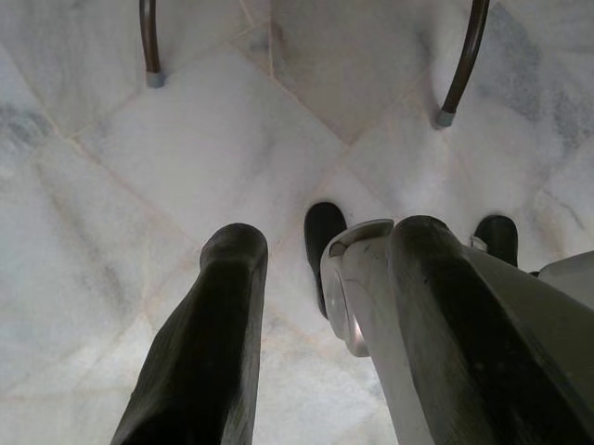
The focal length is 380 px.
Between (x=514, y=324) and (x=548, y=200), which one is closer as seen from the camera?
(x=514, y=324)

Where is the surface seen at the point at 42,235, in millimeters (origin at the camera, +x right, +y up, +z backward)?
(-409, -22, -594)

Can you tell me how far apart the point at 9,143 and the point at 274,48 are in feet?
1.43

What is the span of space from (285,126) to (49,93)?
0.37m

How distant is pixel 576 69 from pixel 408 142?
28.4cm

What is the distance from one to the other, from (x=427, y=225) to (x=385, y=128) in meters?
0.52

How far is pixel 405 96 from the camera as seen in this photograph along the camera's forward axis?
582 mm

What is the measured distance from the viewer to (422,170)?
0.59 meters

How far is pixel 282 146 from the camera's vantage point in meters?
0.58

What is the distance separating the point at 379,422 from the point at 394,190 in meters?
0.38

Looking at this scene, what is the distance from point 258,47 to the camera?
57.5 centimetres

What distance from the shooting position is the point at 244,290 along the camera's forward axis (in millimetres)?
71

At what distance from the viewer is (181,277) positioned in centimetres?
59.6

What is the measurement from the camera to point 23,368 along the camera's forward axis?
0.61 metres

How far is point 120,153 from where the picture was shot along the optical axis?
1.916ft

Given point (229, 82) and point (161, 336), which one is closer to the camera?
point (161, 336)

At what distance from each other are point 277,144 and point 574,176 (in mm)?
472

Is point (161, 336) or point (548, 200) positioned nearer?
point (161, 336)

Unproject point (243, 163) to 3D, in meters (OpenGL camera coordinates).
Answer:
(-0.088, 0.089, -0.584)

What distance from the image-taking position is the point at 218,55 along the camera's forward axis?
22.63 inches

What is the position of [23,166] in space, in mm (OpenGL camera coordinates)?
(-432, 86, -586)
